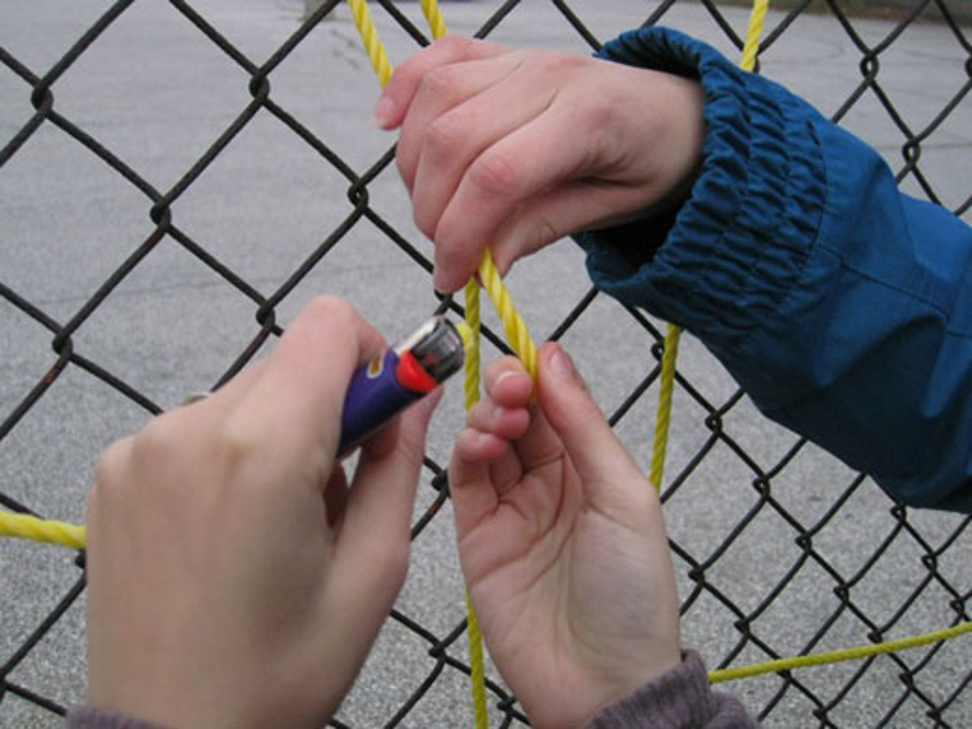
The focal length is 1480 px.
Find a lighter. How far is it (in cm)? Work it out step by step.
Pixel: (399, 380)
Edge pixels: (339, 449), (455, 328)
Span in pixels = √((455 − 339)² + (449 − 328)²) = 168 px
True span ≈ 5.1 cm
Distance = focal length × true span / span in pixels = 1480 × 5.1 / 168 = 44.9 cm
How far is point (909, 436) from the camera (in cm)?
58.2
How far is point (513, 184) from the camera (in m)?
0.468
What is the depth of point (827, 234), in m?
0.547
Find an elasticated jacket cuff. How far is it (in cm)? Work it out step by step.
Pixel: (724, 200)
Edge pixels: (709, 339), (735, 66)
Span in pixels = √((735 − 709)² + (339 − 66)²) = 274 px
True span ≈ 10.0 cm
Distance = focal length × true span / span in pixels = 1480 × 10.0 / 274 = 54.0 cm
